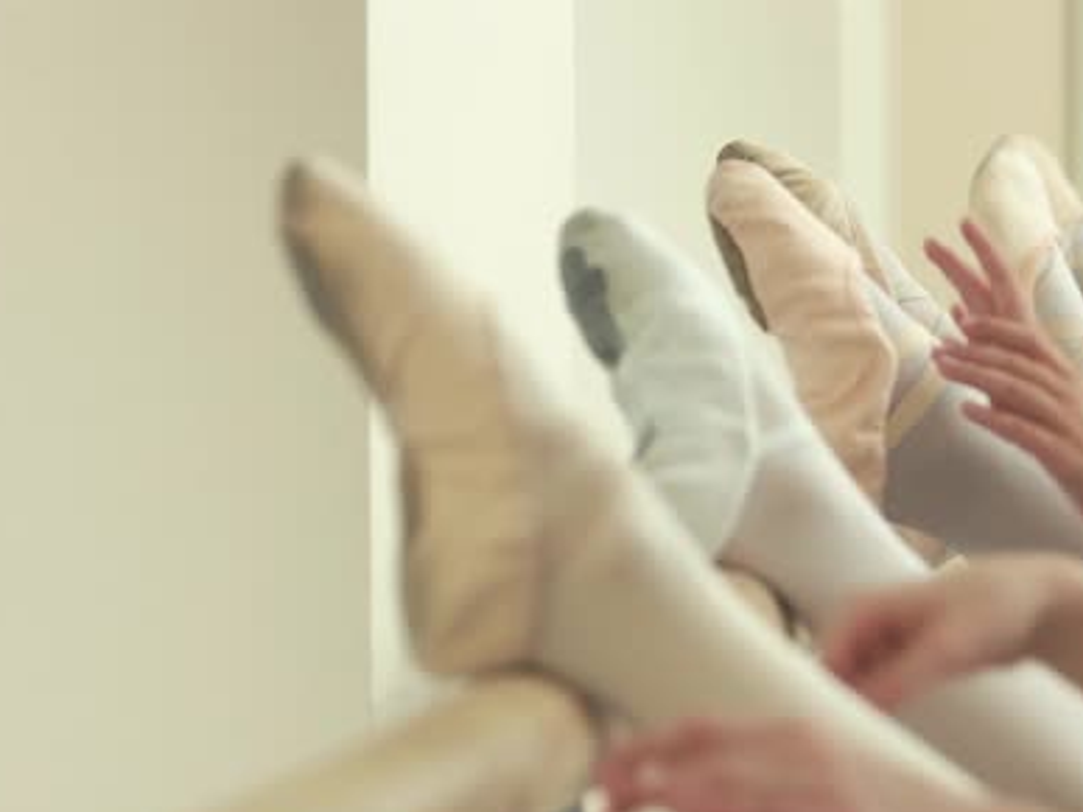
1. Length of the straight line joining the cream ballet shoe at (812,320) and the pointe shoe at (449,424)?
1.8 ft
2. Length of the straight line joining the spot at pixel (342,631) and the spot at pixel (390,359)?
2.9 ft
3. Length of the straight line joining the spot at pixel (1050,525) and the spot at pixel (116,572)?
2.2 ft
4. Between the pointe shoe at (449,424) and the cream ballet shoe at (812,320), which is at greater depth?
the cream ballet shoe
